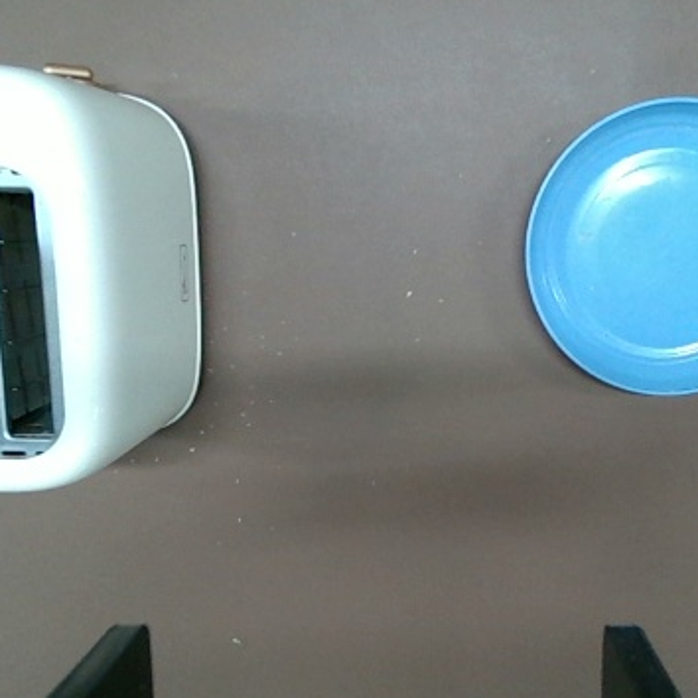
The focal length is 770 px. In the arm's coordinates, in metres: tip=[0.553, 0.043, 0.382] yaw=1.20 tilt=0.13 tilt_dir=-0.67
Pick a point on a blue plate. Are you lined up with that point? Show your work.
Blue plate: at (675, 245)
Going straight down, the gripper lands at: (435, 324)
Gap right in the picture ~ 0.168 m
Gap up in the picture ~ 0.054 m
Picture right, in the arm's axes = (cos(yaw), sin(yaw)) = (cos(1.20), sin(1.20)) = (0.362, 0.932)
Picture up, in the arm's axes = (-sin(yaw), cos(yaw)) = (-0.932, 0.362)
Move = gap right * picture right + gap up * picture up = 0.168 * (0.362, 0.932) + 0.054 * (-0.932, 0.362) = (0.010, 0.176) m
Goal = tip + move = (0.553, 0.043) + (0.010, 0.176) = (0.563, 0.219) m
Length of the move = sqrt(0.010**2 + 0.176**2) = 0.176 m
Lined up (within 0.02 m)? 0.176 >= 0.02, so no
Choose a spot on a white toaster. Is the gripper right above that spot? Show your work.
White toaster: at (107, 304)
Going straight down, the gripper lands at: (435, 324)
Gap right in the picture ~ -0.165 m
Gap up in the picture ~ 0.039 m
Picture right, in the arm's axes = (cos(yaw), sin(yaw)) = (cos(1.20), sin(1.20)) = (0.362, 0.932)
Picture up, in the arm's axes = (-sin(yaw), cos(yaw)) = (-0.932, 0.362)
Move = gap right * picture right + gap up * picture up = -0.165 * (0.362, 0.932) + 0.039 * (-0.932, 0.362) = (-0.096, -0.140) m
Goal = tip + move = (0.553, 0.043) + (-0.096, -0.140) = (0.457, -0.097) m
Length of the move = sqrt((-0.096)**2 + (-0.140)**2) = 0.170 m
Lined up (within 0.02 m)? 0.170 >= 0.02, so no
